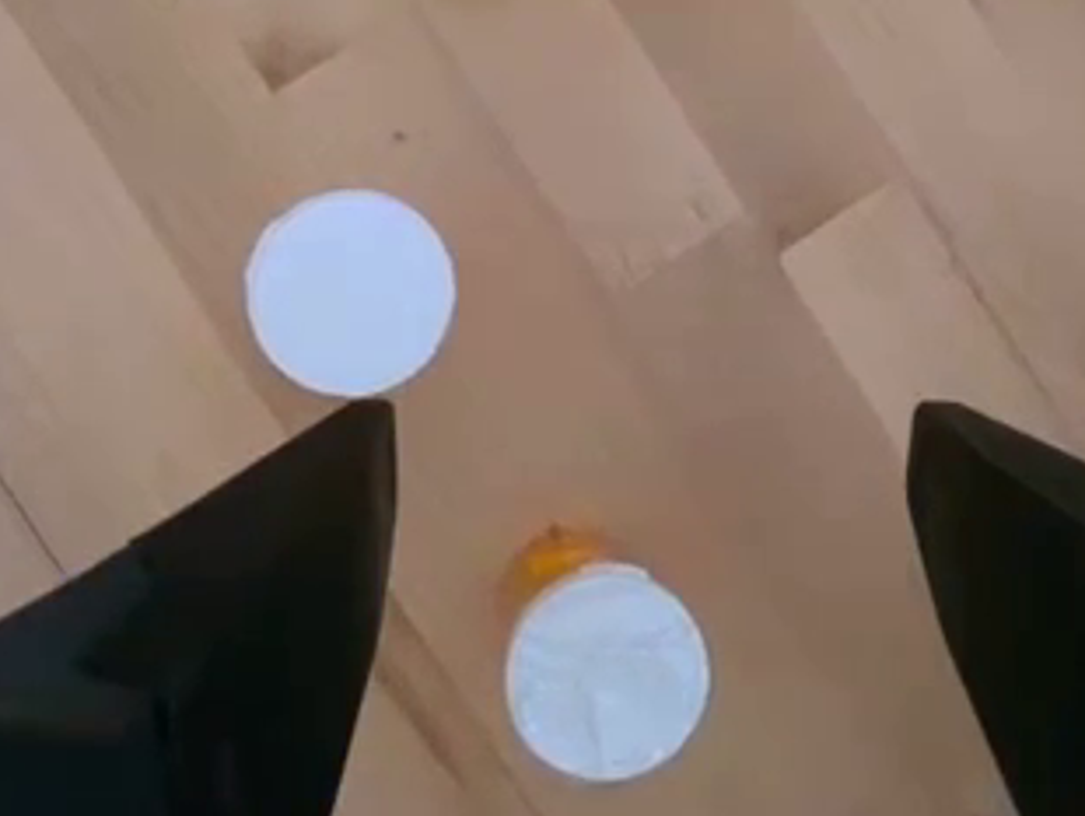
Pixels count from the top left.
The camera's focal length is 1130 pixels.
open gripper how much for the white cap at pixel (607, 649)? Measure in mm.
44 mm wide.
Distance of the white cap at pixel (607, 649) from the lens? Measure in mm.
246 mm from the camera.
